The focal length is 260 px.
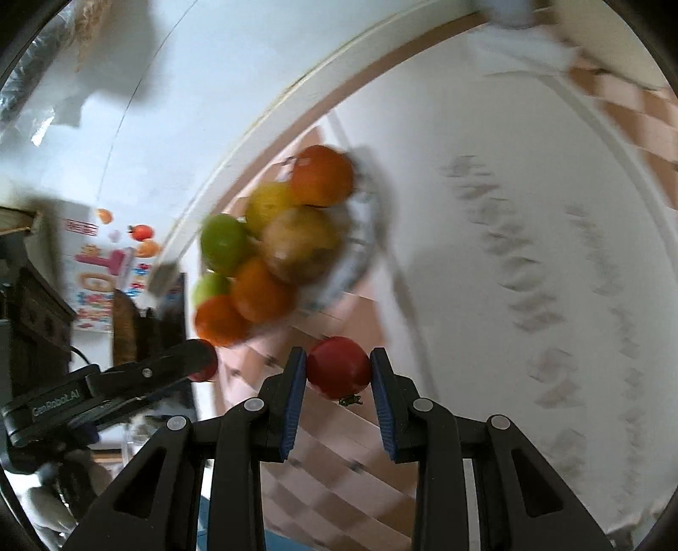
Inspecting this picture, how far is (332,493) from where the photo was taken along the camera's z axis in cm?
20.8

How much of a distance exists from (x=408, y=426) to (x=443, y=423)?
0.036 feet

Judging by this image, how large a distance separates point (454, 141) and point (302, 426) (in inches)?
12.18

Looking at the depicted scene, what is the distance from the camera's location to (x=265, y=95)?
0.926 feet

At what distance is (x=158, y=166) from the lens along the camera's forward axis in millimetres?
322

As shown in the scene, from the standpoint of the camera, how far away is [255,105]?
11.58 inches

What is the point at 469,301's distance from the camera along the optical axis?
168 mm

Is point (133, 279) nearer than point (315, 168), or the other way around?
point (315, 168)

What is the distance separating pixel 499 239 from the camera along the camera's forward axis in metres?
0.16

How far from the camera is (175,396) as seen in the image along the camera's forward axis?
0.47 m

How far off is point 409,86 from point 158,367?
0.34 metres

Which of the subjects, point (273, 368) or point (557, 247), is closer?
point (557, 247)

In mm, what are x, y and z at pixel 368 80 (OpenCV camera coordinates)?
(40, -265, 256)

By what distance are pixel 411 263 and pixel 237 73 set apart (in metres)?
0.32

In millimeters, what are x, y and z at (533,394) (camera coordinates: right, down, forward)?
(131, 71, 128)

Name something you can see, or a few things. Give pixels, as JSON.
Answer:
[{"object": "dark cabinet", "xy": [38, 314]}, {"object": "colourful poster", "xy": [102, 271]}]

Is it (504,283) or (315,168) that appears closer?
(504,283)

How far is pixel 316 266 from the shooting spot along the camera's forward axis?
211 millimetres
